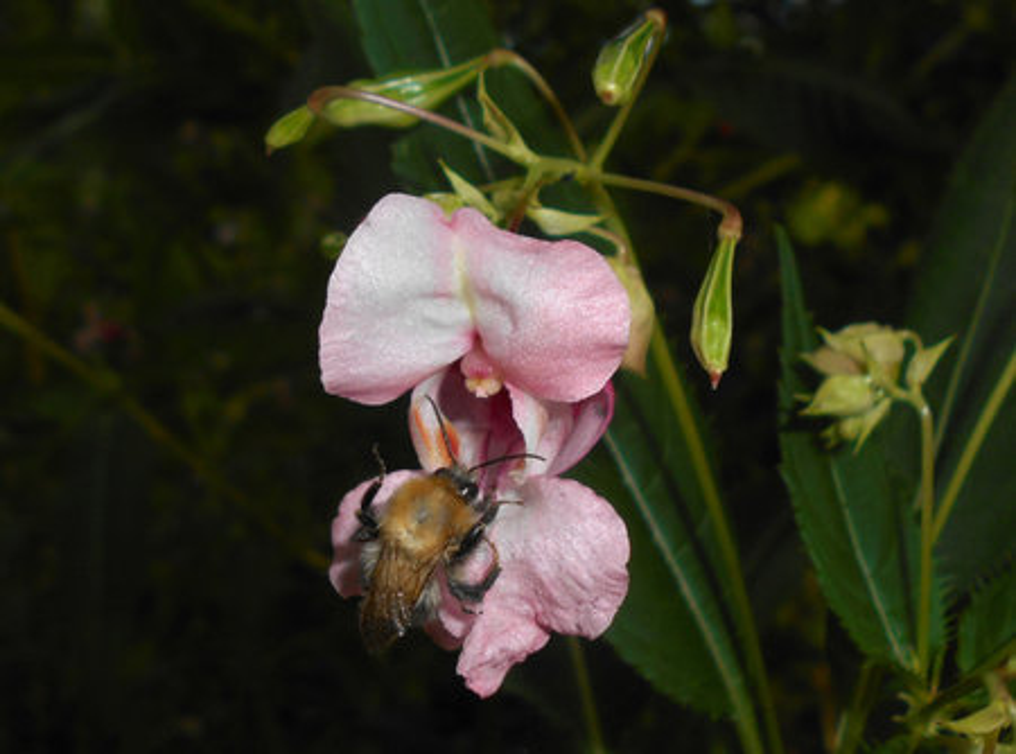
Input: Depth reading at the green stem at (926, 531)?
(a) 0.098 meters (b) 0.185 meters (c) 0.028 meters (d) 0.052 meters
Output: (b) 0.185 meters
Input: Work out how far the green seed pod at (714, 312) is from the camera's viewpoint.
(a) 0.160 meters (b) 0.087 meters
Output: (a) 0.160 meters
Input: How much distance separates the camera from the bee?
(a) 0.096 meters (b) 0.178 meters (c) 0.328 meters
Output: (b) 0.178 meters
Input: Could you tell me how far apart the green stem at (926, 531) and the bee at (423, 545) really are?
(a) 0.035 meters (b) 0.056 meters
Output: (b) 0.056 meters
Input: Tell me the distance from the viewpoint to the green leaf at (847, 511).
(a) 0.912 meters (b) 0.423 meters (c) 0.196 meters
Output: (c) 0.196 meters
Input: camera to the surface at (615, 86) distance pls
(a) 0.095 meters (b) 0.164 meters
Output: (b) 0.164 meters
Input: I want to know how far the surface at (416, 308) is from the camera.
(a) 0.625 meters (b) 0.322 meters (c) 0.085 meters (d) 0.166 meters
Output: (d) 0.166 meters
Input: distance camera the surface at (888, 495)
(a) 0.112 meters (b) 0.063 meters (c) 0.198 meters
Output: (c) 0.198 meters
